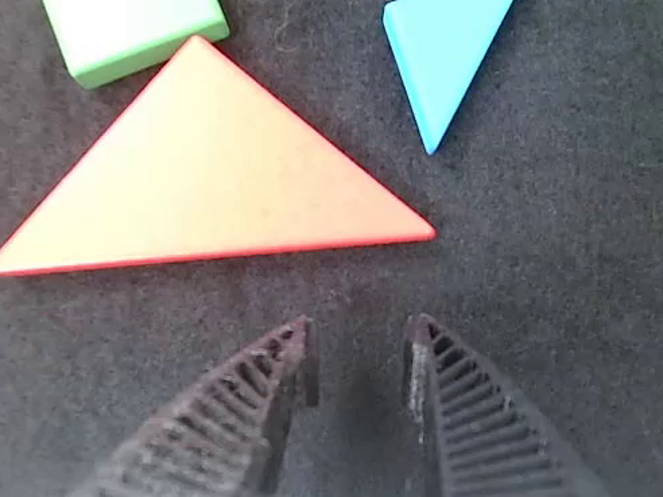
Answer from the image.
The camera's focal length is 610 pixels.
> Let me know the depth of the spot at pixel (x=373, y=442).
The camera is 0.135 m from the spot at pixel (x=373, y=442).
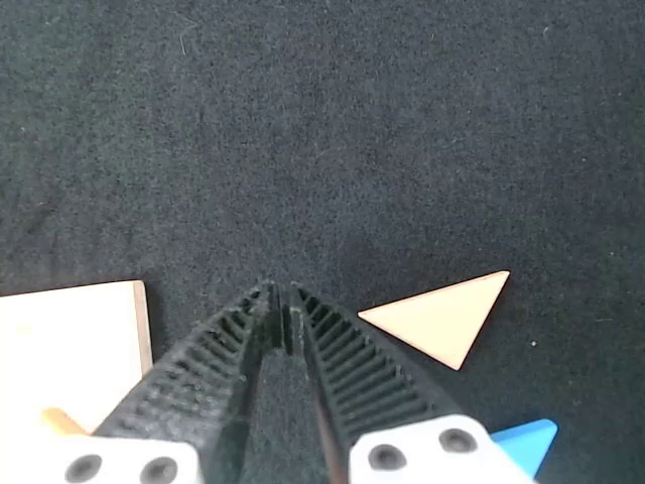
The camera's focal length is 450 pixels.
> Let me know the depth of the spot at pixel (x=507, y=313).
The camera is 0.151 m from the spot at pixel (x=507, y=313).
